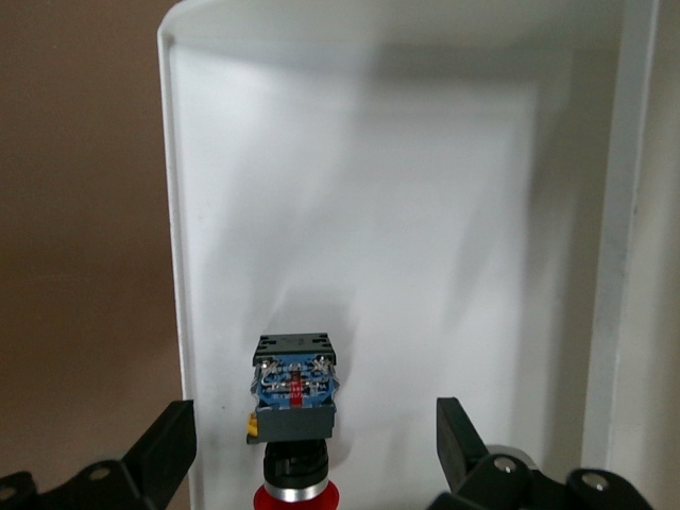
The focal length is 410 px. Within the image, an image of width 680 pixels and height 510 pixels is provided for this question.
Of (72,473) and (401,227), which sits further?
(72,473)

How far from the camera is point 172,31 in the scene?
0.168 meters

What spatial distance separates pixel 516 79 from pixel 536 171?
0.045 m

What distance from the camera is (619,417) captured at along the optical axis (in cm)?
21.6

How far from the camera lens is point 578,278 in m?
0.215

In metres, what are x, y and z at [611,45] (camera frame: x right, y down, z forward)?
(0.130, -0.102, 0.197)

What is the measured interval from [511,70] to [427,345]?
140mm

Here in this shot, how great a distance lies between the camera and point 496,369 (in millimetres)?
217

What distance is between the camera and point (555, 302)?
216mm

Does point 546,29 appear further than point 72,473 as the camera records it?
No

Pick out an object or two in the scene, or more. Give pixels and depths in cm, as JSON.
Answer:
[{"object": "button", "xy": [293, 409], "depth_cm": 17.3}]

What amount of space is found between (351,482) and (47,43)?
0.336m

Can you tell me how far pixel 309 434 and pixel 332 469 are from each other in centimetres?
5.4

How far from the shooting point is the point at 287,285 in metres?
0.197

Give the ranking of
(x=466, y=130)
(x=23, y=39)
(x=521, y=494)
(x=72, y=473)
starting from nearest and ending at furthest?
1. (x=521, y=494)
2. (x=466, y=130)
3. (x=23, y=39)
4. (x=72, y=473)

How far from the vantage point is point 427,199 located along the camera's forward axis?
0.654 feet

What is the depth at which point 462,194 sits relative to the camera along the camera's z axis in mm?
201

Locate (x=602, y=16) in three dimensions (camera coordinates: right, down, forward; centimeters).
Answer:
(11.3, -10.4, 17.6)
